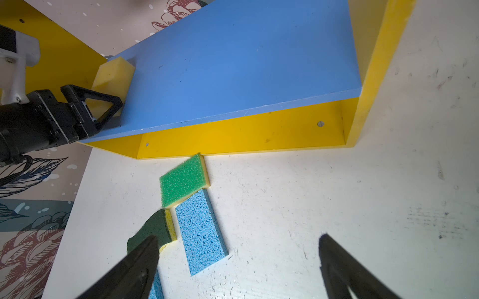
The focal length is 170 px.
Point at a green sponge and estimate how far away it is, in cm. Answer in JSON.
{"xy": [182, 180], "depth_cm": 35.3}
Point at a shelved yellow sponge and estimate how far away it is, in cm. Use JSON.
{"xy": [113, 74], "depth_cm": 29.4}
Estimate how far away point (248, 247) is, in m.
0.275
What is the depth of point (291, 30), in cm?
18.4
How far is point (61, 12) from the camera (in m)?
0.487
